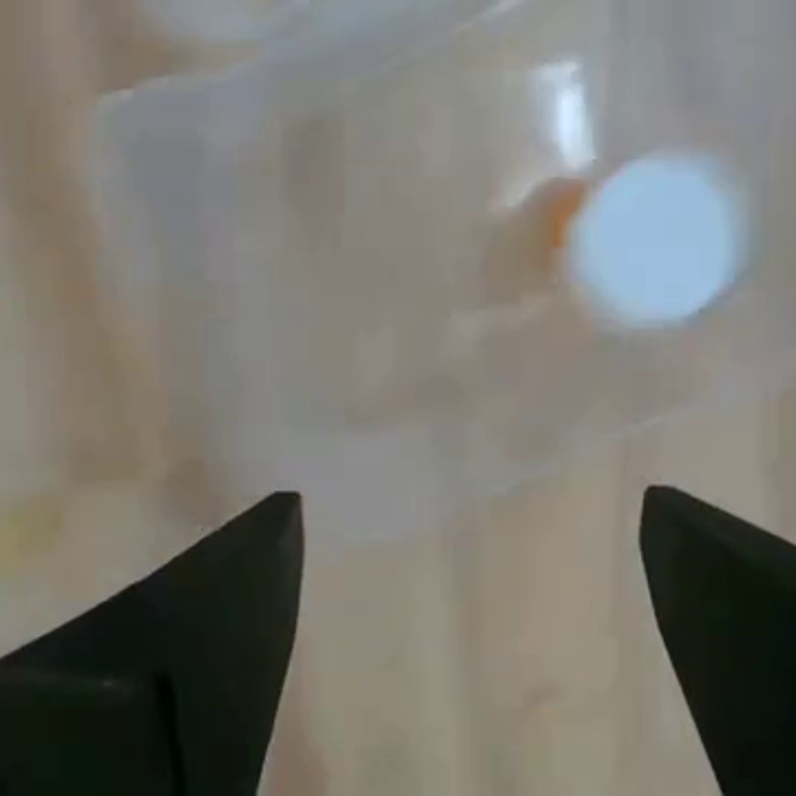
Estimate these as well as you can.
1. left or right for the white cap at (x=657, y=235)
Right
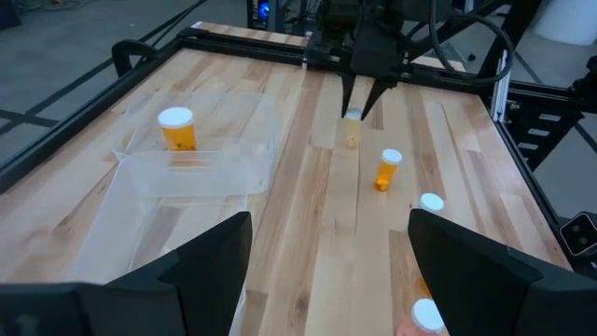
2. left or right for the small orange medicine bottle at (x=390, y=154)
Right
